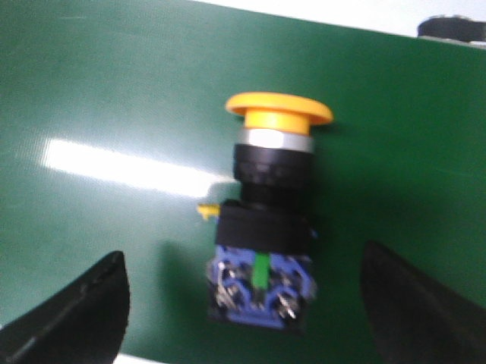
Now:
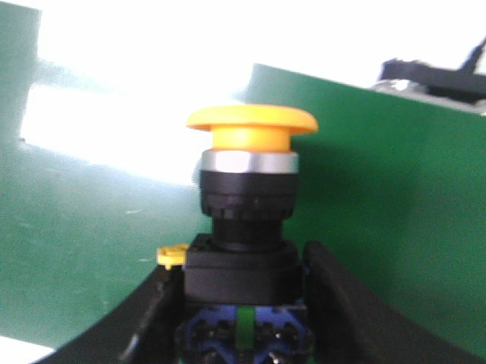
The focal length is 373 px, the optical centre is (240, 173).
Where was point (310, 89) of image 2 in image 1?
[350, 39]
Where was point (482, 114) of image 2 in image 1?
out of view
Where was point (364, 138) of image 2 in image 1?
[416, 91]
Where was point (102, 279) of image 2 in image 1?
hidden
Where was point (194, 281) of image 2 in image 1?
moved
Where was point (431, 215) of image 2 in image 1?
out of view
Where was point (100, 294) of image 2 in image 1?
hidden
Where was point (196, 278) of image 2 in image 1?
moved
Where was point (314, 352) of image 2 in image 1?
on the gripper
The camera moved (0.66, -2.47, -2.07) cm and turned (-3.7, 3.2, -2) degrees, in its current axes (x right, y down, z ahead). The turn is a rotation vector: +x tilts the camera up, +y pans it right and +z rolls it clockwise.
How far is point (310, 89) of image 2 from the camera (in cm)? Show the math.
In image 1: (350, 39)
Lens distortion: small
Corrected for the turn = (350, 39) rotated by (3.7, -3.2, 2) degrees = (335, 17)
Shift in y = 17 − 89 = -72 px
Pixels from centre = 17 − 173 = -156 px
Depth = (focal length × move down − pixels from centre × move ahead) / shift = (373 × (-2.47) − (-156) × (-2.07)) / (-72) = (-921.31 − 322.92) / (-72) = -1244.23 / (-72) = 17.3 cm
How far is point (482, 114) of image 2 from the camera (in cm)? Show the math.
In image 1: out of view, so can't triangulate
Depth ≈ 17.8 cm
